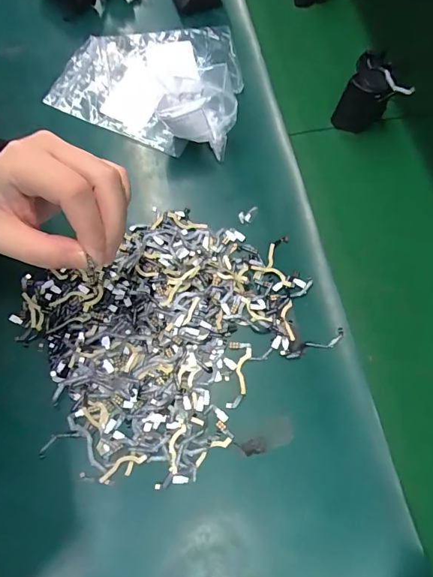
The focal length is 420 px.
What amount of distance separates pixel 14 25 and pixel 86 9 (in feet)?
0.273

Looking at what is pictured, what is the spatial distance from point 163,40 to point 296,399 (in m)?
0.409

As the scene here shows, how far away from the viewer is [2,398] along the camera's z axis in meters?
0.335

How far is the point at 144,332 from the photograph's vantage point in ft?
1.119

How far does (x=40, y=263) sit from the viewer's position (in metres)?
0.243

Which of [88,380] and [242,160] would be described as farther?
[242,160]

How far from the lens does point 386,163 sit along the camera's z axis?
0.445 m

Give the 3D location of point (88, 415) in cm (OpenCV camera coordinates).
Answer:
(-9.9, 9.8, 32.7)

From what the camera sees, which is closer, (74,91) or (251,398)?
(251,398)

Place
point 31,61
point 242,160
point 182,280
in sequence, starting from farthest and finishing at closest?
point 31,61 > point 242,160 > point 182,280

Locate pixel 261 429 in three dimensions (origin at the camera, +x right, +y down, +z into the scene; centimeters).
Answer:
(3.5, 11.1, 33.1)

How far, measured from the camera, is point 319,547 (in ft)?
1.016

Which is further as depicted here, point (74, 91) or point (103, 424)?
point (74, 91)

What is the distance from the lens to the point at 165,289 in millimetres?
359

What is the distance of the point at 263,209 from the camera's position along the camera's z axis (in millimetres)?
392

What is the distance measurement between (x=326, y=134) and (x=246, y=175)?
0.111m

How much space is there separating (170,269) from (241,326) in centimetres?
7.8

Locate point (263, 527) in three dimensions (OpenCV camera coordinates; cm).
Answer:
(3.5, 18.1, 31.9)

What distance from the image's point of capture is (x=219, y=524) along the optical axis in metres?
0.318

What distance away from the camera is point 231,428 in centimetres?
32.9

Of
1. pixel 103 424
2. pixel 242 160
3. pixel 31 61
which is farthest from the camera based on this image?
pixel 31 61

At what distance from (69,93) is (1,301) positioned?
231 mm

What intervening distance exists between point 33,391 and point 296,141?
0.350 m
